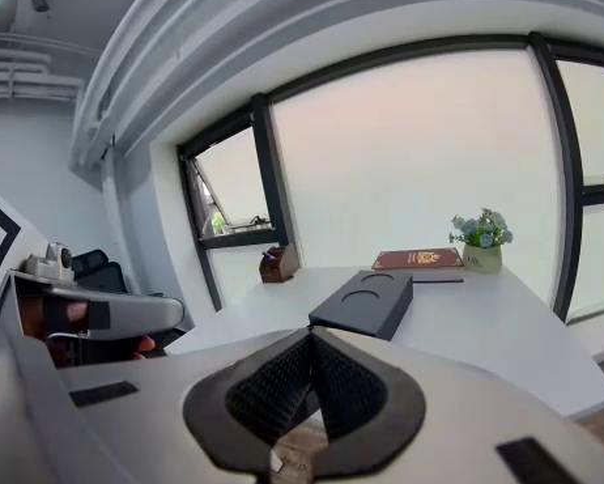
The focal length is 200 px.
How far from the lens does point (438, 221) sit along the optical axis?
873 mm

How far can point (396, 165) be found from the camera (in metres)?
0.897

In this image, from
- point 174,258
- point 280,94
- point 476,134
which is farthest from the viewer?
point 174,258

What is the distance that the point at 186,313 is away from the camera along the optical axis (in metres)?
1.539

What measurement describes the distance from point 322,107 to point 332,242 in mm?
788

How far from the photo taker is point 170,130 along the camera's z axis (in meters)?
1.153

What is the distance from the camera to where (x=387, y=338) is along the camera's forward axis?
1.088 feet

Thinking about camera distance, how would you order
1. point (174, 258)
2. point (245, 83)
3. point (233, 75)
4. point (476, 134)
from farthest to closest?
point (174, 258)
point (245, 83)
point (233, 75)
point (476, 134)

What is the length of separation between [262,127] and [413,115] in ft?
2.784

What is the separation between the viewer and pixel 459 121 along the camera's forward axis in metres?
0.699

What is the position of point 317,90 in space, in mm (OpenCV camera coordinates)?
(79, -871, 961)

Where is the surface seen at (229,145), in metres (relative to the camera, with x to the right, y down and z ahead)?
(-0.535, -0.695, 1.307)

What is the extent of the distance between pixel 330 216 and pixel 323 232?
105 mm

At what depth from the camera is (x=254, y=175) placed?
128.6 centimetres

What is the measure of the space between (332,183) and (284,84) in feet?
2.223

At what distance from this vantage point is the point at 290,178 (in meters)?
1.168

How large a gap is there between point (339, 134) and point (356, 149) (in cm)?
13.2

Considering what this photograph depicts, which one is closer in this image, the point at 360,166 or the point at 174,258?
the point at 360,166

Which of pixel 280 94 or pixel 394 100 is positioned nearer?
pixel 394 100

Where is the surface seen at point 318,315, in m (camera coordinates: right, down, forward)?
(0.032, 0.147, 0.381)

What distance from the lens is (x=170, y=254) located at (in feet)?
4.617

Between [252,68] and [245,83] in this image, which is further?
[245,83]

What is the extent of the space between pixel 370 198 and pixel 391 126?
1.289 ft
